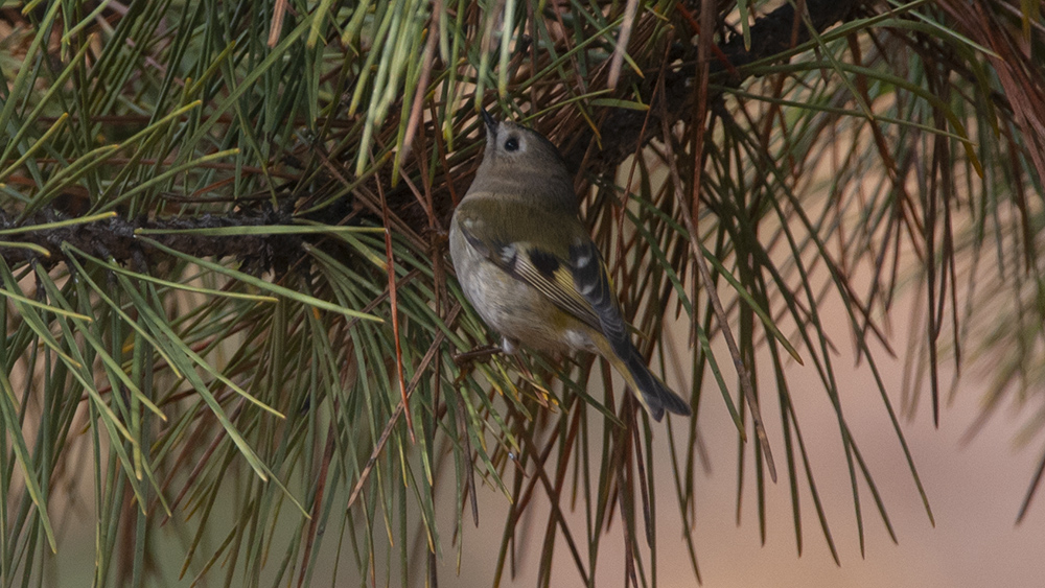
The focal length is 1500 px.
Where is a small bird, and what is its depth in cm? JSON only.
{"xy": [541, 261], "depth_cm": 38.3}
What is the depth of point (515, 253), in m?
0.386
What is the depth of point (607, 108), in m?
0.324
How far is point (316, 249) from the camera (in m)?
0.302
